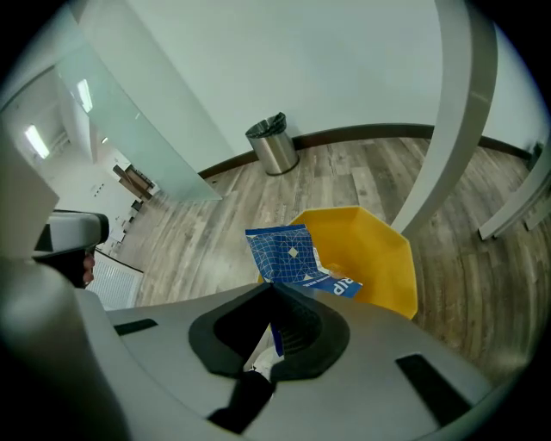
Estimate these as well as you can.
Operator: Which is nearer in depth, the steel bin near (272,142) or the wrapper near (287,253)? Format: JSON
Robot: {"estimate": "wrapper"}
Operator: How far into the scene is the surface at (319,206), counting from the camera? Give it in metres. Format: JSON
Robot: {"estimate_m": 0.569}
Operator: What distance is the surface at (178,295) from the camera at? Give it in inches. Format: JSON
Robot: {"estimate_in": 23.8}
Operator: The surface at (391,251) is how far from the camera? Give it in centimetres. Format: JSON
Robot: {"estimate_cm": 16.6}
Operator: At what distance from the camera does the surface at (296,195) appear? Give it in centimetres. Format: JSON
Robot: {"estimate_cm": 65.7}
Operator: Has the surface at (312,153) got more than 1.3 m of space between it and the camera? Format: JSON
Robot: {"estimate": false}
